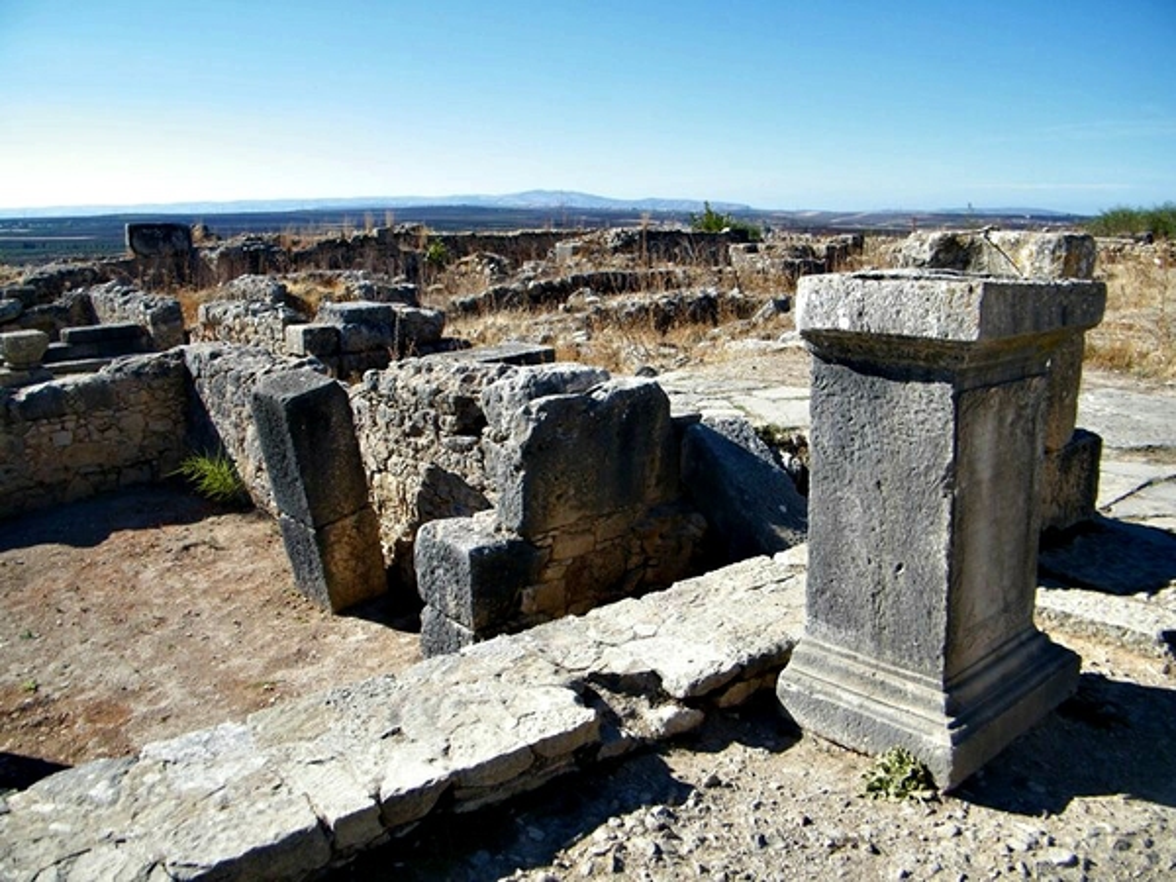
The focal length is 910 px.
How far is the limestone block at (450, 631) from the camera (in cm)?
487.5
